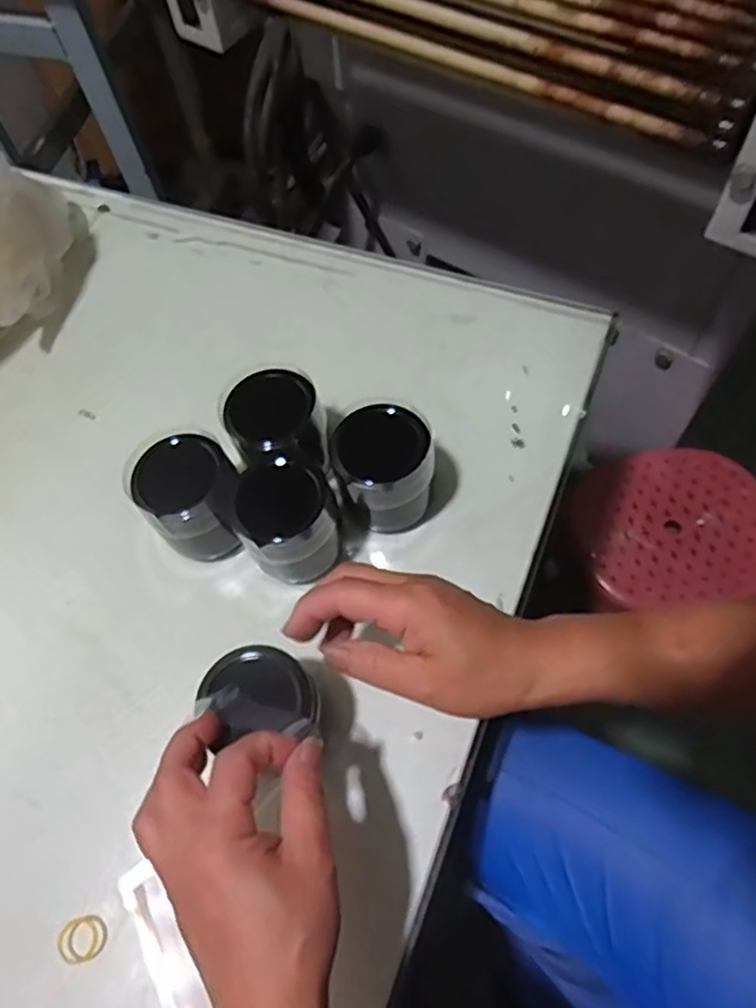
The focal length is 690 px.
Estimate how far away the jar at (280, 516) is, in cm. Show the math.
Opposite edges: (286, 463), (287, 584)
Real size ≈ 8.0 cm
Size in pixels = √((287 - 286)² + (584 - 463)²) = 121 px
Distance from the camera = focal length · real size / size in pixels = 690 · 8.0 / 121 = 45.6 cm
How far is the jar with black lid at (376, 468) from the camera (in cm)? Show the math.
Opposite edges: (385, 402), (385, 534)
Real size ≈ 8.9 cm
Size in pixels = 534 - 402 = 132 px
Distance from the camera = focal length · real size / size in pixels = 690 · 8.9 / 132 = 46.5 cm
